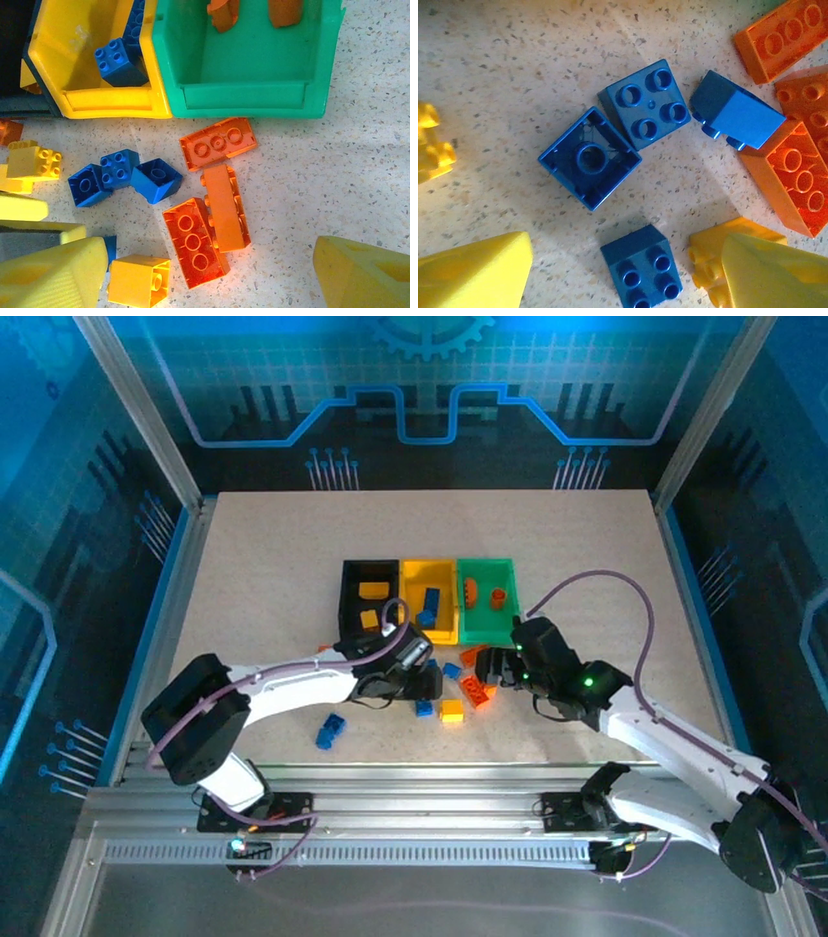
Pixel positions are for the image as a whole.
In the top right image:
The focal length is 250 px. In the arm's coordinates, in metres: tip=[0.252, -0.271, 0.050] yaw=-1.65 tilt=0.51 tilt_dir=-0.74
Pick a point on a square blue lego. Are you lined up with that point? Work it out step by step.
Square blue lego: at (640, 269)
Where the gripper would land: (602, 213)
Gap right in the picture ≈ 0.014 m
Gap up in the picture ≈ -0.022 m
Picture right, in the arm's axes = (cos(yaw), sin(yaw)) = (cos(-1.65), sin(-1.65)) = (-0.079, -0.997)
Picture up, in the arm's axes = (-sin(yaw), cos(yaw)) = (0.997, -0.079)
Move = gap right × picture right + gap up × picture up = 0.014 × (-0.079, -0.997) + (-0.022) × (0.997, -0.079) = (-0.023, -0.012) m
Goal = tip + move = (0.252, -0.271) + (-0.023, -0.012) = (0.229, -0.283) m
Length of the move = √((-0.023)² + (-0.012)²) = 0.026 m
Lined up (within 0.02 m)? 0.026 ≥ 0.02, so no
